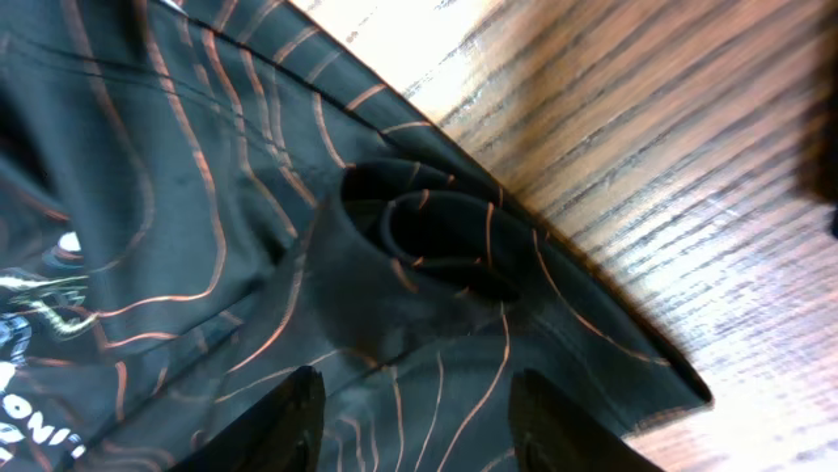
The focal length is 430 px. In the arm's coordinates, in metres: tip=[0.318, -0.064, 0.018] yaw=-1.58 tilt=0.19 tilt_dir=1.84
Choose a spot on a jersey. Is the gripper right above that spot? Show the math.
Jersey: pixel (432, 243)
Where the gripper would land: (430, 325)
Offset right in the picture ≈ 0.000 m
Offset up in the picture ≈ 0.024 m
Picture right, in the arm's axes = (cos(yaw), sin(yaw)) = (cos(-1.58), sin(-1.58)) = (-0.009, -1.000)
Picture up, in the arm's axes = (-sin(yaw), cos(yaw)) = (1.000, -0.009)
Move = offset right × picture right + offset up × picture up = 0.000 × (-0.009, -1.000) + 0.024 × (1.000, -0.009) = (0.024, 0.000) m
Goal = tip + move = (0.318, -0.064) + (0.024, 0.000) = (0.342, -0.064) m
Length of the move = √(0.024² + 0.000²) = 0.024 m
Lined up (within 0.02 m)? 0.024 ≥ 0.02, so no
